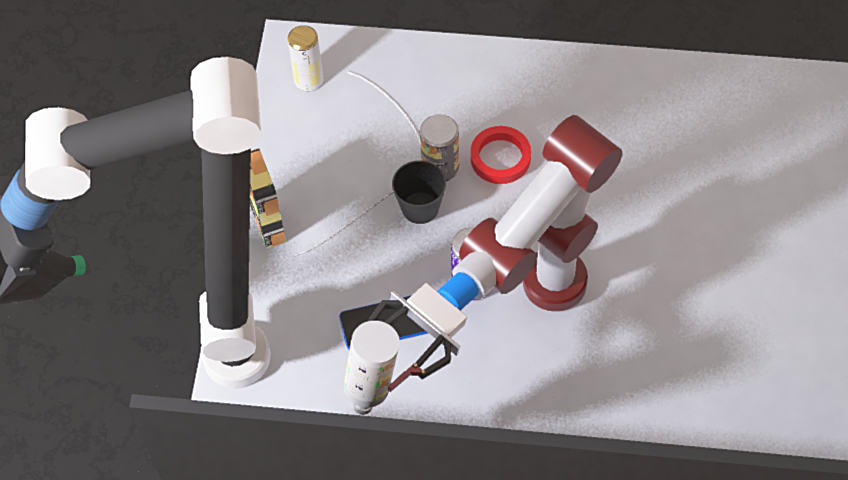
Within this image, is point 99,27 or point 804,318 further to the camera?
point 99,27

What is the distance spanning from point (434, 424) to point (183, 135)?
1.778 ft

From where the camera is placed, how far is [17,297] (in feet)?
7.946

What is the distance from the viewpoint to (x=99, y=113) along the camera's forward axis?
3874 millimetres

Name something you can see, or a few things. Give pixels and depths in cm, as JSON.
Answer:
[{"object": "bottle", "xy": [370, 365], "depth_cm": 231.9}, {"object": "cup", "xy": [419, 190], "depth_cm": 288.2}]

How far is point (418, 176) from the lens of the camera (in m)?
2.854

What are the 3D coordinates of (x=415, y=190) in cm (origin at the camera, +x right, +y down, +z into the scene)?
(-1.5, -8.6, 288.0)

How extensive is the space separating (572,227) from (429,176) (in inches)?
14.18

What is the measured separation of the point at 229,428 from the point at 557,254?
1.936 feet

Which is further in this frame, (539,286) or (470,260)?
(539,286)

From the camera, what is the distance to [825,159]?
2.902 metres

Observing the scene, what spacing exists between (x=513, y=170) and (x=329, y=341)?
1.451 ft

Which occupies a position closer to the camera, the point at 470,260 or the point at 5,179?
the point at 5,179

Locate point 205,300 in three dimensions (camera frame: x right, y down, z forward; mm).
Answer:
(-344, 95, 2624)

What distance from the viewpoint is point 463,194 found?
2.886 metres

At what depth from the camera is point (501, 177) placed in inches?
113.20

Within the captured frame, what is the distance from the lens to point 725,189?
2878mm

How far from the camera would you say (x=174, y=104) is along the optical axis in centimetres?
211.4
